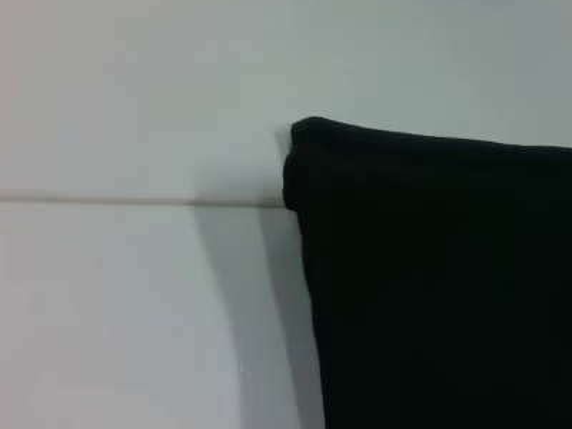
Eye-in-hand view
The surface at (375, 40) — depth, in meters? 0.416 meters
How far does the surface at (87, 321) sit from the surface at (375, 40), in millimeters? 216 millimeters
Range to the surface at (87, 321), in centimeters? 26.5 centimeters
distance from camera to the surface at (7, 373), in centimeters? 24.8 centimeters
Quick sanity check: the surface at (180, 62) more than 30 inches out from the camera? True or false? false
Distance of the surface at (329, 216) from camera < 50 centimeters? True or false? true
